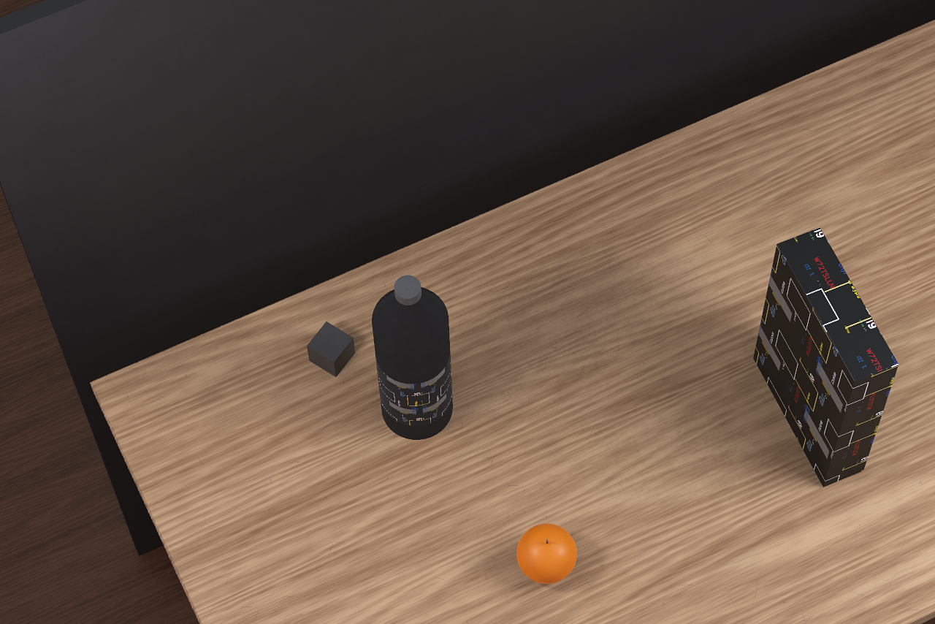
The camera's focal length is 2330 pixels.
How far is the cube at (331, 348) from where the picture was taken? 2.87 metres, roughly.
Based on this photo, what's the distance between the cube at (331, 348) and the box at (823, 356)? 0.62 metres or so.
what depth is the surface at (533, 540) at Close to 2.72 metres.
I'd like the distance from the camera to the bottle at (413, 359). 2.66 metres or so.
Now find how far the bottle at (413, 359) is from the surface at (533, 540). Roughly 0.26 metres in a straight line.
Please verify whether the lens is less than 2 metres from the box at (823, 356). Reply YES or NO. NO.
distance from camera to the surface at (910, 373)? Somewhere near 2.88 metres.
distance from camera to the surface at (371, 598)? Around 2.76 metres.
